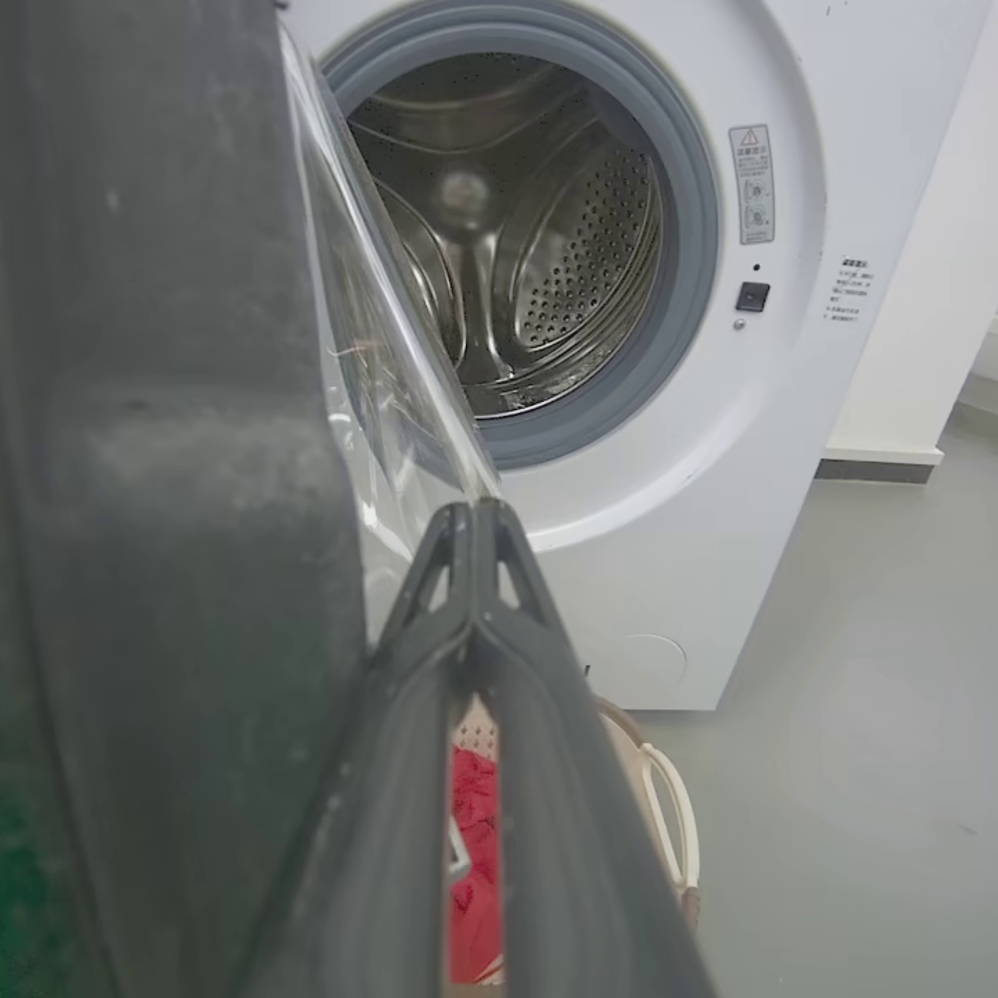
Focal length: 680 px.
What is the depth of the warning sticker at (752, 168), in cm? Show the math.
Real span ≈ 8.1 cm
Edges: (748, 127), (760, 242)
Span in pixels = sqrt((760 - 748)^2 + (242 - 127)^2) = 116 px
Depth = focal length * real span / span in pixels = 680 * 8.1 / 116 = 47.5 cm
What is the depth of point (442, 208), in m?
0.85
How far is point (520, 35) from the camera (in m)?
0.43
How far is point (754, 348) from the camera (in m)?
0.55
